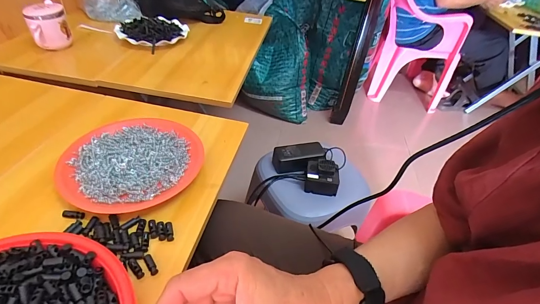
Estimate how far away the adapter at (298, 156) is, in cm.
75.6
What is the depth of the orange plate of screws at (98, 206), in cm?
44.0
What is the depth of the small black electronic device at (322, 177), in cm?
71.4
